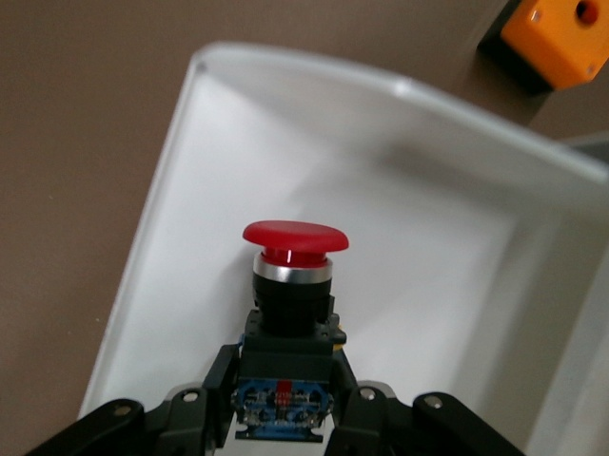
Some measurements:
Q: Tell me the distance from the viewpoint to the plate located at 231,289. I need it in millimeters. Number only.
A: not visible
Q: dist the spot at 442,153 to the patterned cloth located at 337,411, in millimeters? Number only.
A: no patterned cloth in view
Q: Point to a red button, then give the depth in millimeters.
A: 293,285, 124 mm
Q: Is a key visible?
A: no
